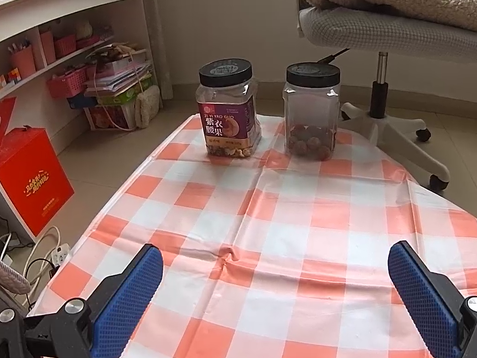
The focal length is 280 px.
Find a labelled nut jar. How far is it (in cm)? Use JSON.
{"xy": [229, 109], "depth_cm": 46.2}
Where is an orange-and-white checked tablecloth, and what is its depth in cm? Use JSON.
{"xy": [272, 223], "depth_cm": 39.5}
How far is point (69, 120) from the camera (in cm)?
118.4
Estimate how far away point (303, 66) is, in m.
0.481
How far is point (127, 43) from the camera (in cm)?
115.4
